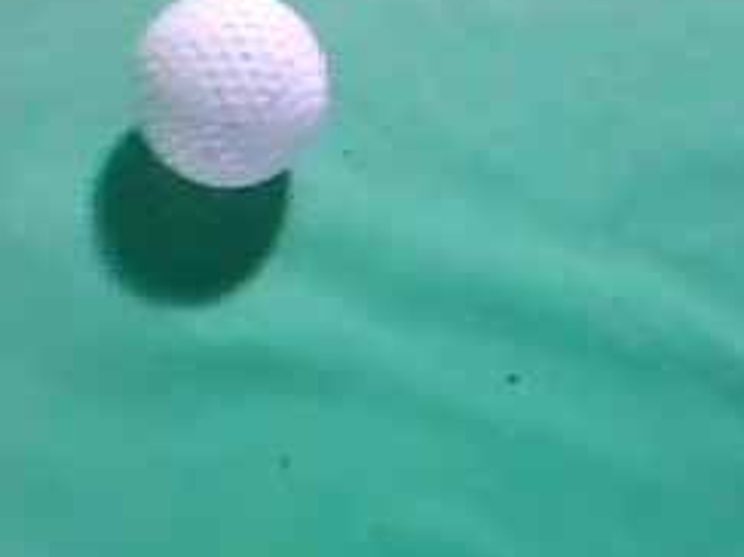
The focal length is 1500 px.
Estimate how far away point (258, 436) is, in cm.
30.8
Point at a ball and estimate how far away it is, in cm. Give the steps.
Pixel: (234, 65)
Endpoints: (142, 88), (326, 88)
Apparent span = 326 - 142 = 184 px
Physical span ≈ 3.6 cm
Depth = focal length × physical span / apparent span = 1500 × 3.6 / 184 = 29.3 cm
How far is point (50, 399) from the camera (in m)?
0.305
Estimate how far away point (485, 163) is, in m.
0.334
